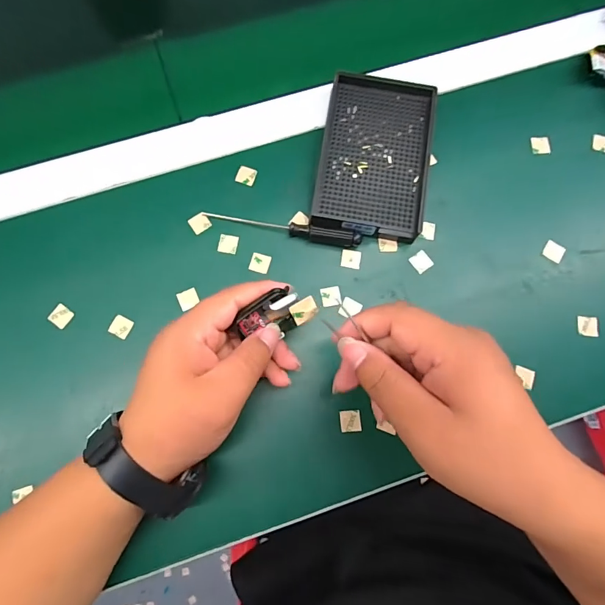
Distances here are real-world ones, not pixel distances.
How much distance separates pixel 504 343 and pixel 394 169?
16.9 cm

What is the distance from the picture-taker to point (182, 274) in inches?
12.73

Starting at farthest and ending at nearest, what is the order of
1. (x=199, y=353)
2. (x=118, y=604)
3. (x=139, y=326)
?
(x=118, y=604)
(x=139, y=326)
(x=199, y=353)

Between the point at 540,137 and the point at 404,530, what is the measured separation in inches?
14.99

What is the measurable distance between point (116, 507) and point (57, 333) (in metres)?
0.143

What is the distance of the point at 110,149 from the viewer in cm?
33.8

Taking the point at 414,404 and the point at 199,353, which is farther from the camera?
the point at 199,353

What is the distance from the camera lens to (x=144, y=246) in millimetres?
326

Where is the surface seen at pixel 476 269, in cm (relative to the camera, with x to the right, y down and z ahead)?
(14.3, -2.9, 33.8)

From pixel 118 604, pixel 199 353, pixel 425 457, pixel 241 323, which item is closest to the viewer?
pixel 425 457

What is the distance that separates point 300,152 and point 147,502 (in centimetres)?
29.1

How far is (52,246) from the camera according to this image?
1.048 feet

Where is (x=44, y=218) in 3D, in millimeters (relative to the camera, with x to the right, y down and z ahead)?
(-221, -73, 324)

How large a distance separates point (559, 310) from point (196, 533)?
337 mm

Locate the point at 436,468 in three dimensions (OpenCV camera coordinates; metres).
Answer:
(0.067, 0.083, 0.207)

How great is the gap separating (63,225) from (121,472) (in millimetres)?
212

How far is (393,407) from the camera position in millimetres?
216

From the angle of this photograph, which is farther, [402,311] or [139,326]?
[139,326]

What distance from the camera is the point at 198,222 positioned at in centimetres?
33.0

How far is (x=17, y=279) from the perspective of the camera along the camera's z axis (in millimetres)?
315

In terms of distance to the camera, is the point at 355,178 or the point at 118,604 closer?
the point at 355,178

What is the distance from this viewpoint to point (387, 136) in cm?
34.3

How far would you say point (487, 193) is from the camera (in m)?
0.352
